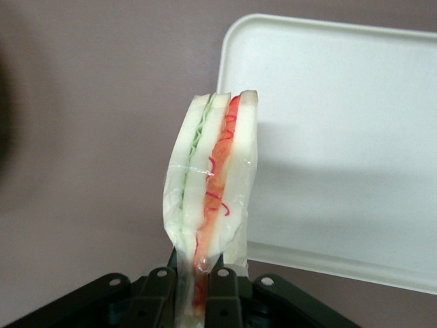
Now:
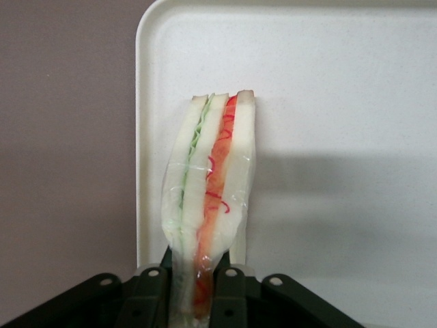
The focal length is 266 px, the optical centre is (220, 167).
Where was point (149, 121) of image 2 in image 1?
hidden
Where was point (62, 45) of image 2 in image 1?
[163, 42]
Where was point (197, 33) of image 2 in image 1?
[265, 43]
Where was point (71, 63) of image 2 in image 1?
[168, 55]
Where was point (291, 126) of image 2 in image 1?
[325, 115]
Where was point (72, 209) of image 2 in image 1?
[152, 164]
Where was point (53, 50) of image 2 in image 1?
[156, 45]
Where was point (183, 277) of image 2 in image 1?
moved
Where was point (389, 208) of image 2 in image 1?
[387, 178]
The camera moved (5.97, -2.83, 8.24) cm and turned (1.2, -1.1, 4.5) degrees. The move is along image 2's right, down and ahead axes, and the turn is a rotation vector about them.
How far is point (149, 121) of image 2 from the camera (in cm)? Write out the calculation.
Same point in image 1: hidden, so can't triangulate
Depth ≈ 21.1 cm
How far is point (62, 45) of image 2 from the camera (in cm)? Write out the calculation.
Same point in image 1: (163, 42)
Lens distortion: small
With the camera's turn undone = (163, 42) rotated by (-1.2, 1.1, -4.5) degrees = (160, 54)
Parallax in x = 160 - 62 = 98 px
Pixels from centre = 160 - 220 = -60 px
Depth = (focal length × move right - pixels from centre × move ahead) / parallax = (266 × 5.97 - (-60) × 8.24) / 98 = (1588.02 - (-494.4)) / 98 = 2082.42 / 98 = 21.2 cm
